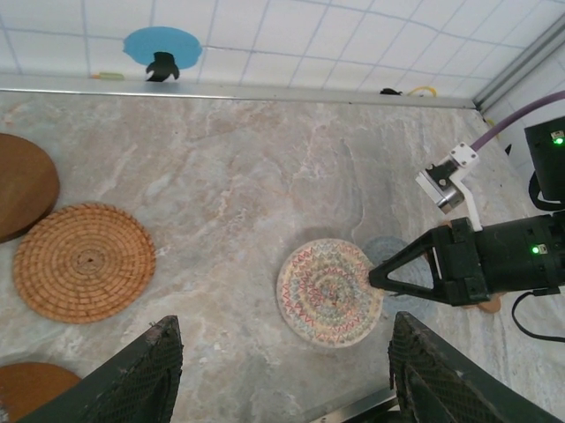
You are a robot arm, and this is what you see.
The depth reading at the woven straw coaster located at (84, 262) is 293 millimetres.
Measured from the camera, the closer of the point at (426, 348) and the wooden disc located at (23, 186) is the point at (426, 348).
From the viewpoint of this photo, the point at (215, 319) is 313 millimetres away.
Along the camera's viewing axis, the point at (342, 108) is 523 millimetres out.
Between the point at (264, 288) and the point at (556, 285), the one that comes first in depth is the point at (556, 285).
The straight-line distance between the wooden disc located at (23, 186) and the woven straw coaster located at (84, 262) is 88 millimetres.
